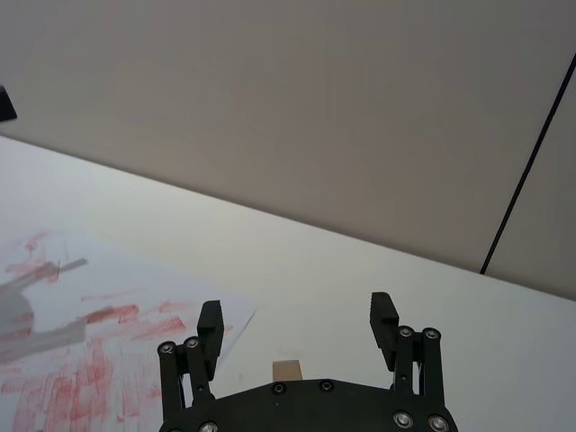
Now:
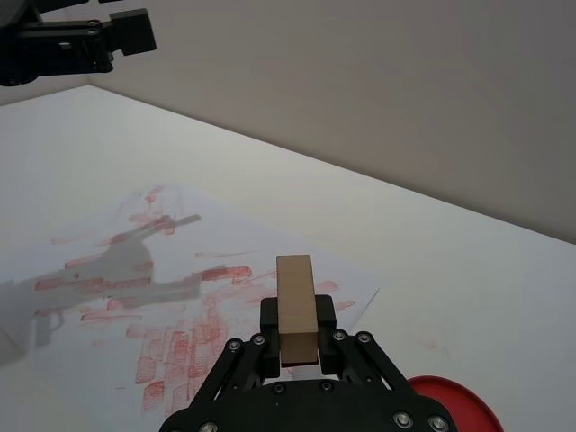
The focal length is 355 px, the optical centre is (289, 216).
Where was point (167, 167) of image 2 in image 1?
[50, 212]
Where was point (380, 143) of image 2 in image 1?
[259, 179]
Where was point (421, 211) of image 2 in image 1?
[295, 238]
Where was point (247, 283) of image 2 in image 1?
[134, 320]
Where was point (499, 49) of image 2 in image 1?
[340, 103]
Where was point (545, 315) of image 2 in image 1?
hidden
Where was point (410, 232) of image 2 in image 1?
[285, 257]
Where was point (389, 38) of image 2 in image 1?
[256, 90]
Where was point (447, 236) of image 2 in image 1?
[315, 257]
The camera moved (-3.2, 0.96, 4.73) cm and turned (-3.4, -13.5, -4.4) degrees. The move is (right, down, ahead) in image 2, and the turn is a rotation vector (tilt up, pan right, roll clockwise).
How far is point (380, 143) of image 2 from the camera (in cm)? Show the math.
Same point in image 1: (259, 179)
Lens distortion: small
Corrected for the turn = (259, 179) rotated by (3.4, 13.5, 4.4) degrees = (347, 158)
Shift in x = 347 - 380 = -33 px
Pixels from centre = 347 - 289 = 58 px
Depth = (focal length * move right - pixels from centre * move ahead) / shift = (355 * (-3.2) - 58 * 4.73) / (-33) = (-1136 - 274.34) / (-33) = -1410.34 / (-33) = 42.7 cm
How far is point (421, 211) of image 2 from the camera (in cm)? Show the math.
Same point in image 1: (295, 238)
Lens distortion: small
Corrected for the turn = (295, 238) rotated by (3.4, 13.5, 4.4) degrees = (379, 221)
Shift in x = 379 - 421 = -42 px
Pixels from centre = 379 - 289 = 90 px
Depth = (focal length * move right - pixels from centre * move ahead) / shift = (355 * (-3.2) - 90 * 4.73) / (-42) = (-1136 - 425.7) / (-42) = -1561.7 / (-42) = 37.2 cm
